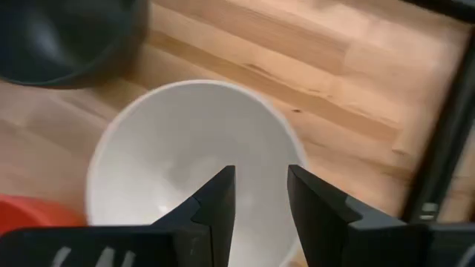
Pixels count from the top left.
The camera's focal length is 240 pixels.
Question: Is there a white bowl in view?
Answer: yes

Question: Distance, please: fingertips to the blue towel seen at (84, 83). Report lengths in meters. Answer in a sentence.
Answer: I don't see any blue towel in this image.

